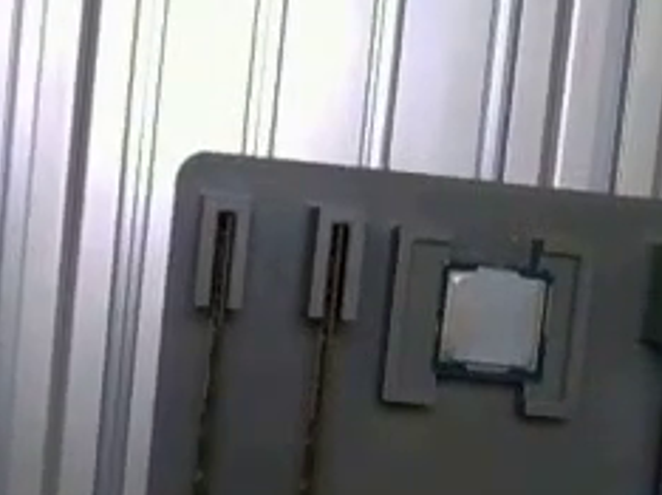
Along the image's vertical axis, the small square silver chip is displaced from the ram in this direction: up.
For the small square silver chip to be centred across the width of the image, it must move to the left.
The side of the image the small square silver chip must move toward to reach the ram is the left.
